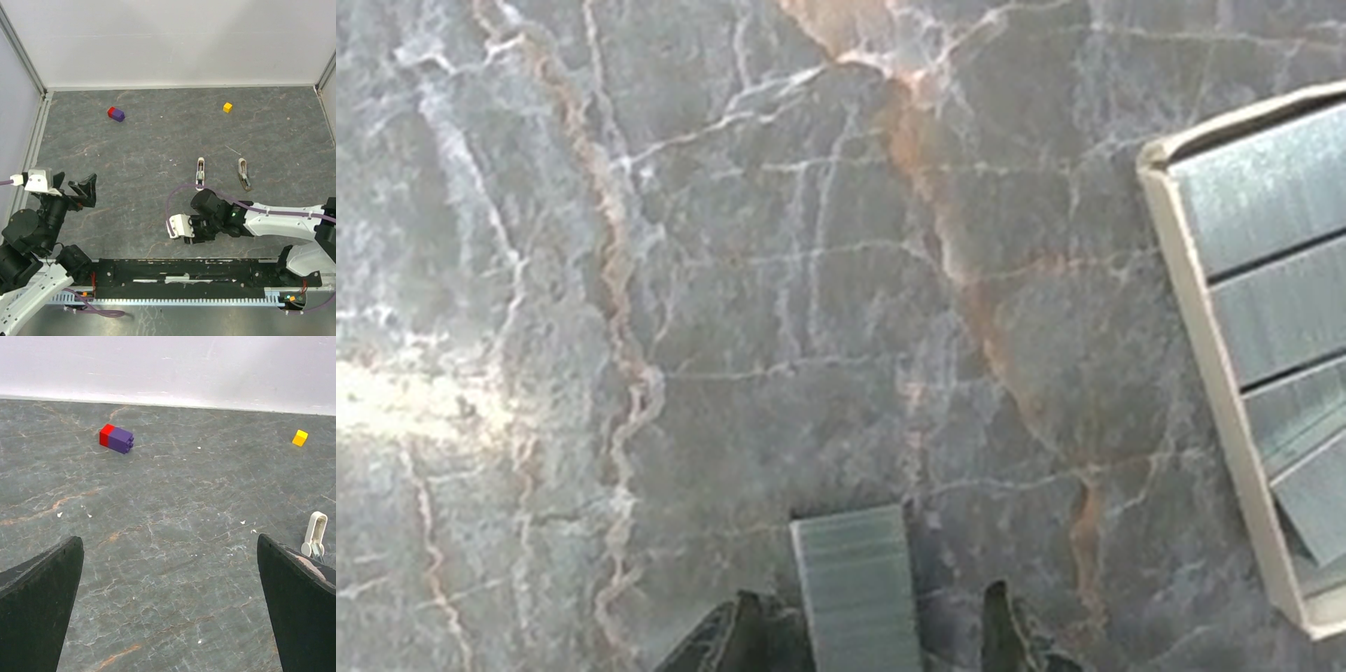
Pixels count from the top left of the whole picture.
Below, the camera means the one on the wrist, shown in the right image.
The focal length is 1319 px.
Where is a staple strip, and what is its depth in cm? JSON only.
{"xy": [861, 618], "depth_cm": 15.2}
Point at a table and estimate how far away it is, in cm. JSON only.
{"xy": [517, 199], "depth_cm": 13.9}
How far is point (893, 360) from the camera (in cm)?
14.8
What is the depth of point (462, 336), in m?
0.142
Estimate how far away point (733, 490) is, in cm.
14.9
